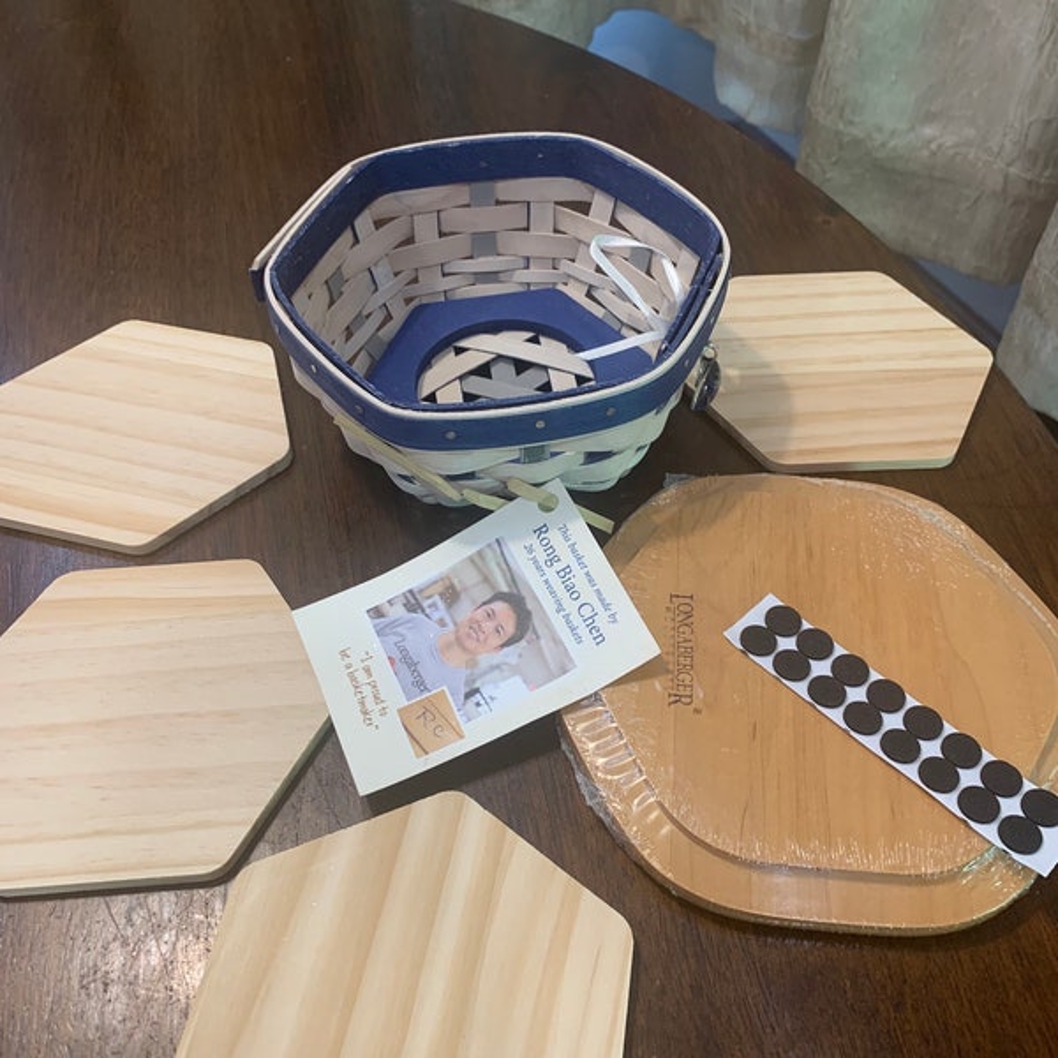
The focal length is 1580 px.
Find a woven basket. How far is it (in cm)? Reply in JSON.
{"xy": [499, 311], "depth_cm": 59.3}
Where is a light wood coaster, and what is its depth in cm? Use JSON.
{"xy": [845, 374], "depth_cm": 59.0}
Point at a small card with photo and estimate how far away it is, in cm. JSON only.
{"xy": [471, 640], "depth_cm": 51.9}
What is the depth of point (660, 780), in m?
0.490
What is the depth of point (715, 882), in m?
0.475
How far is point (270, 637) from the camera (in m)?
0.520
